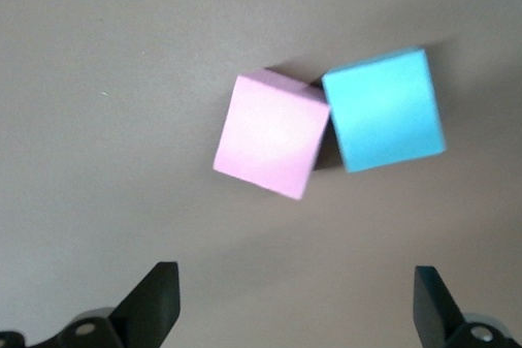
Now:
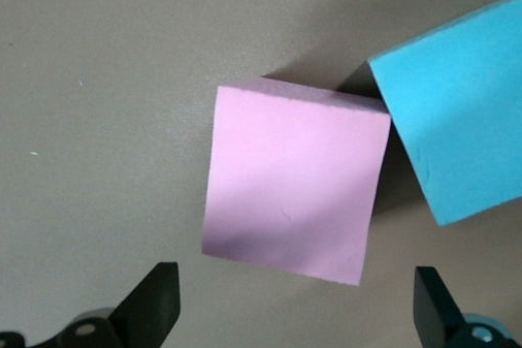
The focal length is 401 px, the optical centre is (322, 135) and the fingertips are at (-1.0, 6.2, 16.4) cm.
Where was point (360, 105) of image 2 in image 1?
[316, 98]
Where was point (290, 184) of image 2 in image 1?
[269, 136]
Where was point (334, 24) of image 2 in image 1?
[315, 42]
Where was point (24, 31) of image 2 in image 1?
[111, 12]
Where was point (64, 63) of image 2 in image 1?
[134, 37]
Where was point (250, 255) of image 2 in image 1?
[240, 173]
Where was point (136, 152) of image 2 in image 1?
[173, 103]
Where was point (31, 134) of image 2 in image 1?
[104, 80]
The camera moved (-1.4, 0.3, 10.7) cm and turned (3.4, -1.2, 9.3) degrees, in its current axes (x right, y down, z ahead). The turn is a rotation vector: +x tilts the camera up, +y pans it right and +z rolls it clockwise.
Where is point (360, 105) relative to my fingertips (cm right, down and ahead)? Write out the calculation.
Match in image 1: (316, 98)
Lens distortion: small
With the camera's turn undone = (316, 98) rotated by (-3.4, 1.2, -9.3) degrees = (320, 123)
Parallax in x = 320 − 360 = -40 px
Pixels from centre = 320 − 322 = -2 px
Depth = (focal length × move right − pixels from centre × move ahead) / parallax = (401 × (-1.4) − (-2) × 10.7) / (-40) = (-561.4 − (-21.4)) / (-40) = -540 / (-40) = 13.5 cm
Right of the camera = (x − centre x) × depth / focal length = (360 − 322) × 13.5 / 401 = 1.3 cm
Down from the camera = (y − centre y) × depth / focal length = (105 − 135) × 13.5 / 401 = -1.0 cm
From the fingertips = (right, down, depth) − fingertips = (1.3, -1.0, 13.5) − (-1.0, 6.2, 16.4) = (2.3, -7.2, -2.9) cm
Between the fingers? no
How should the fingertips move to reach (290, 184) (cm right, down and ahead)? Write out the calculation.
Match in image 1: (269, 136)
Lens distortion: small
With the camera's turn undone = (269, 136) rotated by (-3.4, 1.2, -9.3) degrees = (280, 168)
Parallax in y = 168 − 184 = -16 px
Pixels from centre = 168 − 135 = 33 px
Depth = (focal length × move down − pixels from centre × move ahead) / parallax = (401 × 0.3 − 33 × 10.7) / (-16) = (120.3 − 353.1) / (-16) = -232.8 / (-16) = 14.6 cm
Right of the camera = (x − centre x) × depth / focal length = (290 − 322) × 14.6 / 401 = -1.2 cm
Down from the camera = (y − centre y) × depth / focal length = (184 − 135) × 14.6 / 401 = 1.8 cm
From the fingertips = (right, down, depth) − fingertips = (-1.2, 1.8, 14.6) − (-1.0, 6.2, 16.4) = (-0.2, -4.4, -1.8) cm
Between the fingers? no
